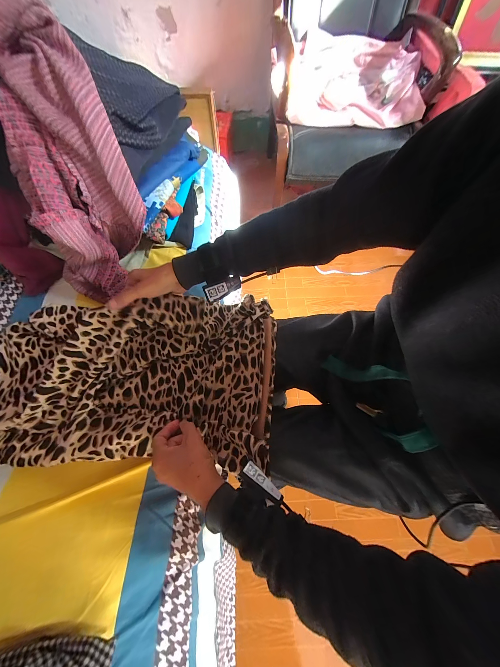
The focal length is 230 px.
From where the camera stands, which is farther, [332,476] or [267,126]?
[267,126]

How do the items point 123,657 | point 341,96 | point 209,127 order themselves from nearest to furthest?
point 123,657, point 209,127, point 341,96

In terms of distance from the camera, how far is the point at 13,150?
0.380 m

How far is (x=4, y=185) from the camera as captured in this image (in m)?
0.476

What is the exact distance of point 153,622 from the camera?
13.13 inches

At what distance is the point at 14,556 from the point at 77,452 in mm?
148

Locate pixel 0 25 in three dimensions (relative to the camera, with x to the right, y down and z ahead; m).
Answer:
(-0.357, -0.440, 0.333)

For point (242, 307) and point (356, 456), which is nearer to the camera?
point (356, 456)

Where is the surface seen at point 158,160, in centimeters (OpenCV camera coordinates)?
(-19.8, -37.3, 50.3)

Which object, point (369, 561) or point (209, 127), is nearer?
point (369, 561)

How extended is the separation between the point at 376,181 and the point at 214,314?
388 millimetres

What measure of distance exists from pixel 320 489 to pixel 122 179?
24.58 inches

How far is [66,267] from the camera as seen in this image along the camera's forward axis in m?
0.491

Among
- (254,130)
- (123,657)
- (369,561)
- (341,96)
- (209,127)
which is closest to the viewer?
(369,561)

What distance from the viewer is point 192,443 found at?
34.5 centimetres

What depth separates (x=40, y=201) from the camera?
0.400 metres

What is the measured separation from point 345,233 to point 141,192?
0.413 m

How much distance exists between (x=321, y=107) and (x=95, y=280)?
1078mm

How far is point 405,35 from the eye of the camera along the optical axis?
94.6 centimetres

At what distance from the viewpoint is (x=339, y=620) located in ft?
0.707

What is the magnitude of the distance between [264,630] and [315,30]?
6.996ft

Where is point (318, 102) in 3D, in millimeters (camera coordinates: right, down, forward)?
(273, -917, 923)

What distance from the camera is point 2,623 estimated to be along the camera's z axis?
308mm
